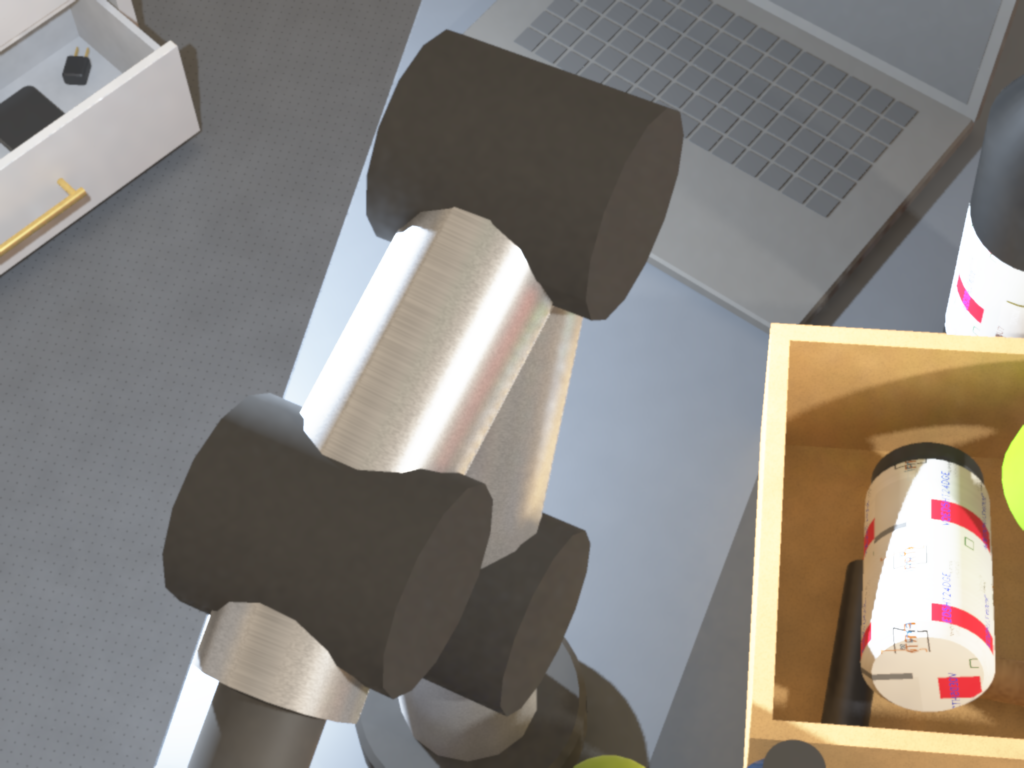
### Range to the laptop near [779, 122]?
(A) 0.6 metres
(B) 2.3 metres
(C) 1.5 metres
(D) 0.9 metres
(C) 1.5 metres

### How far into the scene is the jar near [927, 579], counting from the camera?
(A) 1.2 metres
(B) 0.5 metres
(A) 1.2 metres

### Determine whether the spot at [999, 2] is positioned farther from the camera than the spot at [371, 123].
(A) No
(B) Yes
(A) No

